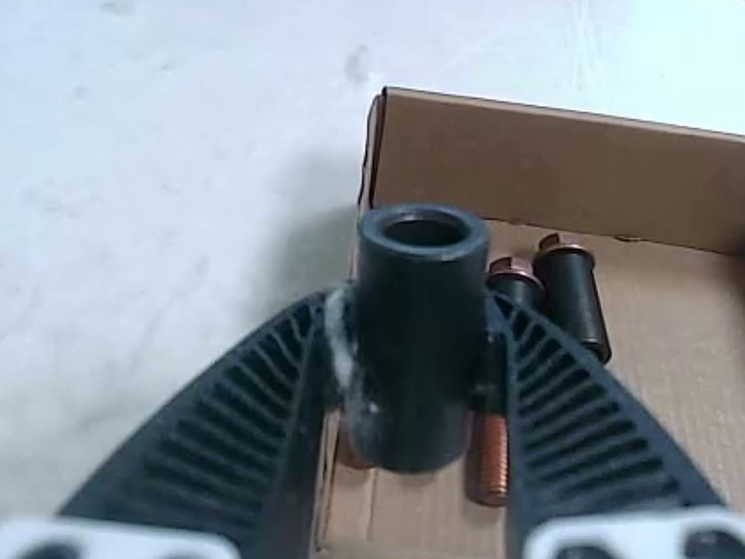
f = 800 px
Measure the black sleeve for me, longest side. Report lengths in m.
Answer: 0.041 m
What width must the gripper clear to close on the black sleeve? Report lengths in m.
Answer: 0.024 m
Looking at this photo, what's the depth of the black sleeve? Report lengths in m.
Answer: 0.112 m
